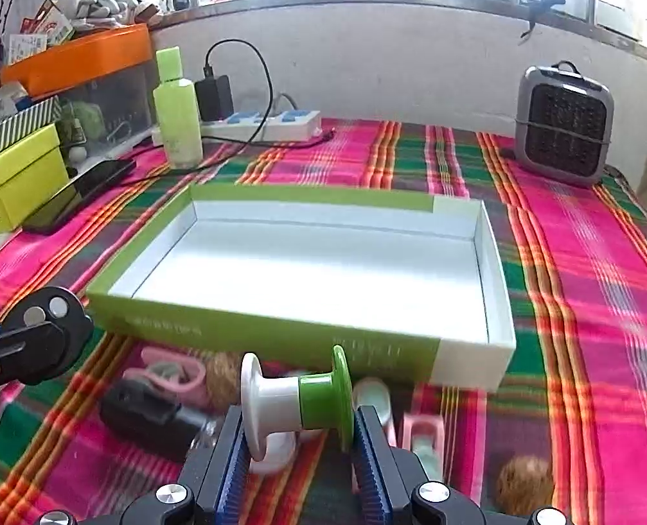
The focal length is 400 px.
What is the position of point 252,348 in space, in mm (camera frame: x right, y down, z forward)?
(-37, 45, 202)

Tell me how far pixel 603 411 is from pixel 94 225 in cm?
45.1

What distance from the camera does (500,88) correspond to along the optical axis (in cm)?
56.9

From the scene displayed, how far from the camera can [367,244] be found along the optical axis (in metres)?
0.294

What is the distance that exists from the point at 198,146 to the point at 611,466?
50.1 cm

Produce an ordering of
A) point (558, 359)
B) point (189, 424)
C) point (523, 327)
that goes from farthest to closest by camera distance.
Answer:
point (523, 327) → point (558, 359) → point (189, 424)

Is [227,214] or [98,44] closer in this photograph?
[227,214]

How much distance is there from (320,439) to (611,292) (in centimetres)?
24.5

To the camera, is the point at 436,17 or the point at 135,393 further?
the point at 436,17

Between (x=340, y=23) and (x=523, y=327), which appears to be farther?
(x=340, y=23)

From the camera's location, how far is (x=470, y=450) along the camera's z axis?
15.8 centimetres

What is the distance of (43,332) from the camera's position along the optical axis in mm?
130

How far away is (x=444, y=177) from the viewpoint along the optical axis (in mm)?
399

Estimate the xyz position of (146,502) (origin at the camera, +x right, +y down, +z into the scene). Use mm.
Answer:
(-37, 49, 65)

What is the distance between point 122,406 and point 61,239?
10.66 inches

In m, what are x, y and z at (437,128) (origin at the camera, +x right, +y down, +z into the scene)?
(0.169, -0.203, 0.552)

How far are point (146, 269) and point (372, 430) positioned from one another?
0.227 metres

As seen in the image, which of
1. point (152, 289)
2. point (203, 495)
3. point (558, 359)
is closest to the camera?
point (203, 495)

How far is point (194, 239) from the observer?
1.030 ft

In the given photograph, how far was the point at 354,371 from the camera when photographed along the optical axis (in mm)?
194

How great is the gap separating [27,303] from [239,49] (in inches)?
24.83

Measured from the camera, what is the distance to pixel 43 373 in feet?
0.435

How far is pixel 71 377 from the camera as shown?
0.200 meters
